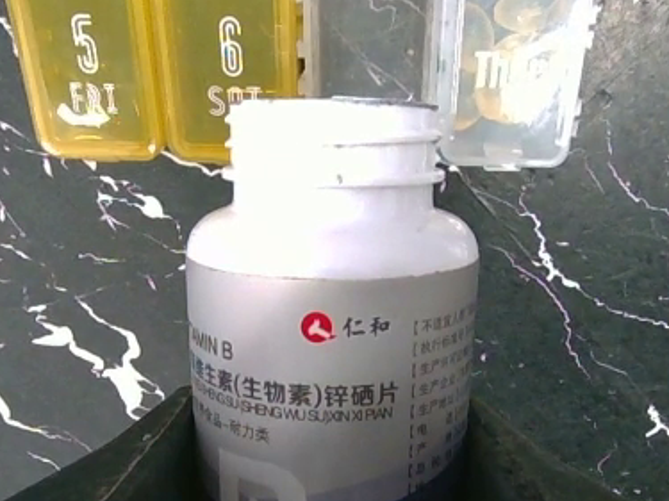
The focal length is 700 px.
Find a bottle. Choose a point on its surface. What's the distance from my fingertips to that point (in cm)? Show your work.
Where the fingertips would meet: pixel (331, 400), depth ~ 14.9 cm
Bottle: pixel (330, 284), depth ~ 10.1 cm
Forward = object depth - fingertip depth = 10.1 - 14.9 = -4.8 cm
Right of the fingertips ~ 0.1 cm
Down from the fingertips ~ -2.3 cm
Total distance = sqrt(forward**2 + right**2 + down**2) = sqrt((-4.8)**2 + 0.1**2 + (-2.3)**2) = 5.3 cm
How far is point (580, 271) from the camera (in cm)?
18.8
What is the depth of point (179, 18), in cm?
13.7
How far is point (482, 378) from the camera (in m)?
0.21
